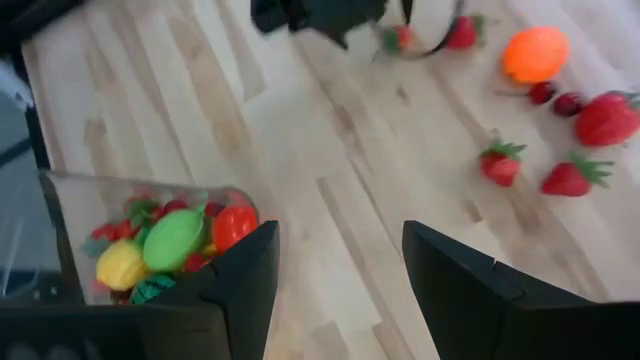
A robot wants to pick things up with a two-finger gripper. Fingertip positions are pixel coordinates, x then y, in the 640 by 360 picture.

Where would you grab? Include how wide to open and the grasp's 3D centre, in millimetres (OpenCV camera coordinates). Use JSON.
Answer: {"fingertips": [[570, 153], [577, 208]], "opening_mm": 52, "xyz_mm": [236, 3, 297]}

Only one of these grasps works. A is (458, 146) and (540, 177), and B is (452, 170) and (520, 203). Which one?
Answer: A

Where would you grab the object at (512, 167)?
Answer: [[471, 148], [527, 170]]

